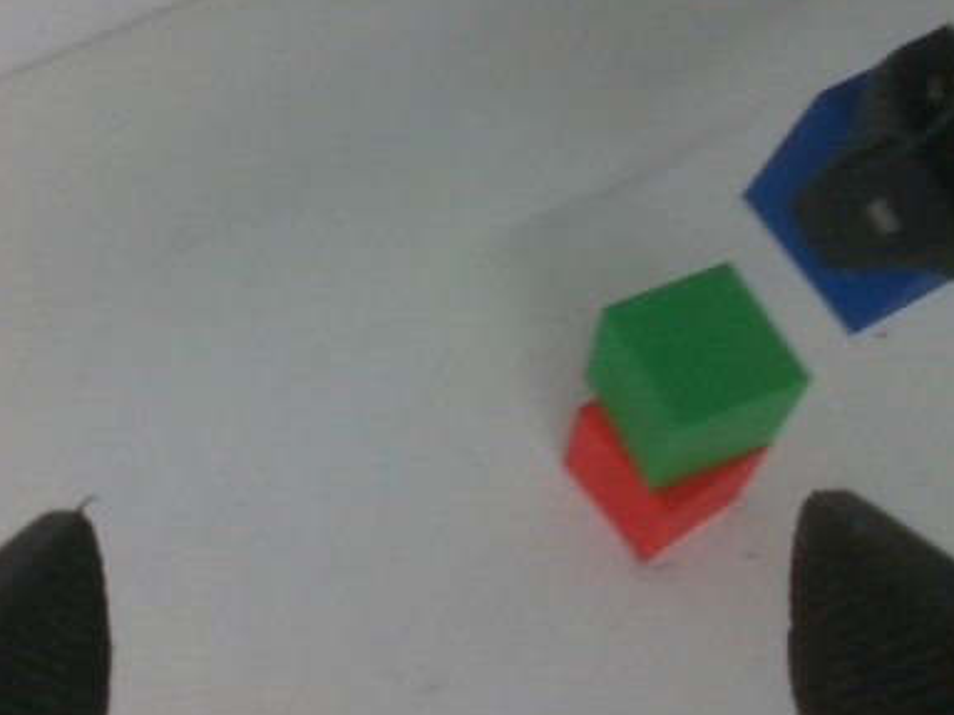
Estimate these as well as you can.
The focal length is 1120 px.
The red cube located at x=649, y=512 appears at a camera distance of 413 mm.
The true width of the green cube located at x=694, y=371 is 64 mm.
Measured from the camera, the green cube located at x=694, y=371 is 369 mm away.
